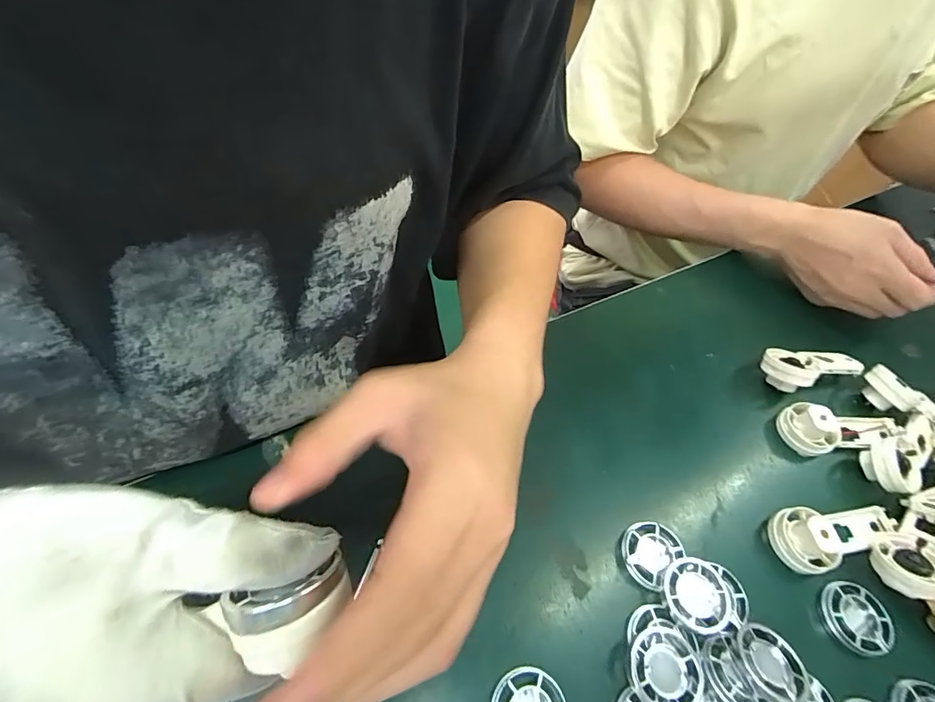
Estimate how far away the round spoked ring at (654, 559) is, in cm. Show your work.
Opposite edges: (667, 527), (631, 578)
Physical size ≈ 3.9 cm
Apparent size = √((667 − 631)² + (578 − 527)²) = 62 px
Focal length ≈ 470 px
Depth = focal length × physical size ÷ apparent size = 470 × 3.9 ÷ 62 = 29.6 cm
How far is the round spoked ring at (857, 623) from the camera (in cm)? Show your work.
Opposite edges: (823, 588), (891, 651)
Physical size ≈ 5.6 cm
Apparent size = √((891 − 823)² + (651 − 588)²) = 93 px
Depth = focal length × physical size ÷ apparent size = 470 × 5.6 ÷ 93 = 28.3 cm
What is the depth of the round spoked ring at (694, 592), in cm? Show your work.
Opposite edges: (698, 558), (698, 634)
Physical size ≈ 4.4 cm
Apparent size = 634 − 558 = 76 px
Depth = focal length × physical size ÷ apparent size = 470 × 4.4 ÷ 76 = 27.2 cm
